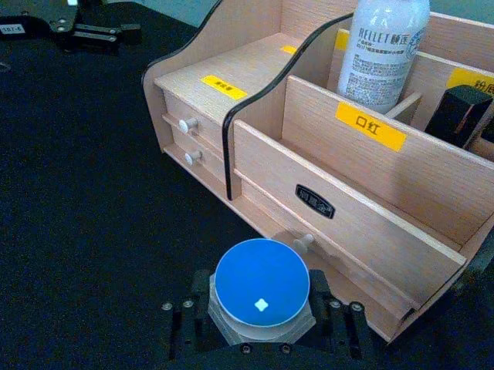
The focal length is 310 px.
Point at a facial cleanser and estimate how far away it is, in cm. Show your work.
Location: (384, 54)
Endpoints: (347, 42), (414, 59)
Size in the image = sqrt((414 - 347)^2 + (59 - 42)^2) = 69 px
True size ≈ 4.3 cm
Distance = focal length * true size / size in the image = 310 * 4.3 / 69 = 19.3 cm
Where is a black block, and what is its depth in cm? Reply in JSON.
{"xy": [459, 112], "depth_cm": 17.9}
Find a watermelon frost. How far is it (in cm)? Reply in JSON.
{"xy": [262, 286], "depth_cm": 16.7}
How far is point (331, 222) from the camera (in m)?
0.193
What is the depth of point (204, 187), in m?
0.297
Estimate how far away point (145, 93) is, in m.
0.281
